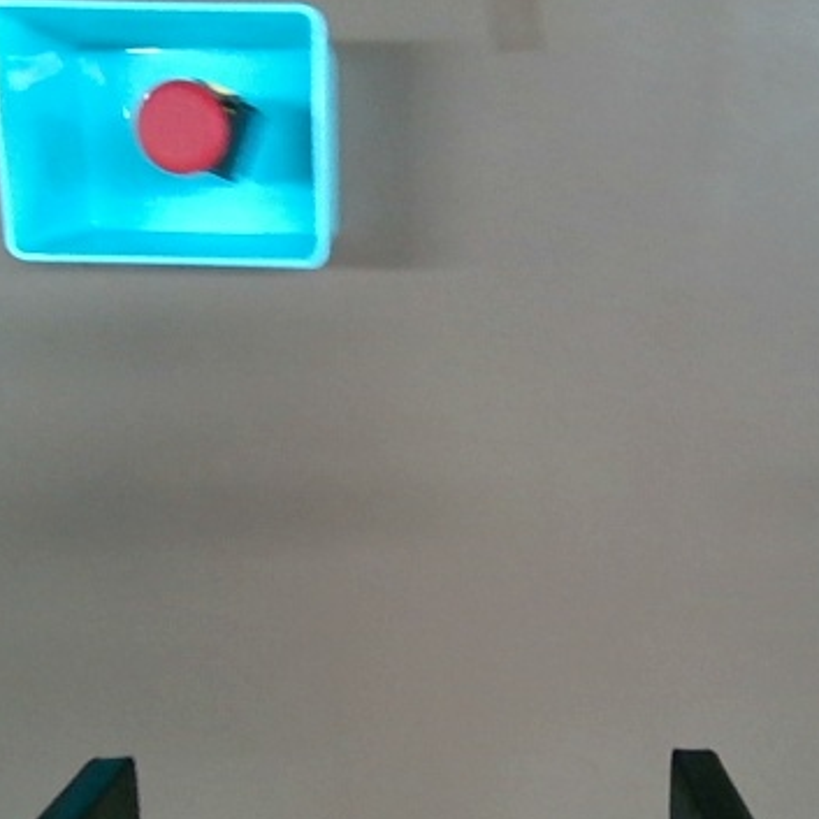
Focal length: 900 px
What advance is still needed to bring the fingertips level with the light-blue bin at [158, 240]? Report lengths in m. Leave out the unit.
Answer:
0.297
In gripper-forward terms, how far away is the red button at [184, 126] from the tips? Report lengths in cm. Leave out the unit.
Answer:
23.0
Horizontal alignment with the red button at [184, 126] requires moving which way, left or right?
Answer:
left
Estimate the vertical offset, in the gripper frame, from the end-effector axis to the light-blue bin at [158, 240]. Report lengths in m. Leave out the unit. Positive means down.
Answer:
-0.134
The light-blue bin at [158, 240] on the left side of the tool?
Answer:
yes
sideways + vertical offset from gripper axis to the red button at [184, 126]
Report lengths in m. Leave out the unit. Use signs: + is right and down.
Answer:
(-0.109, -0.173)
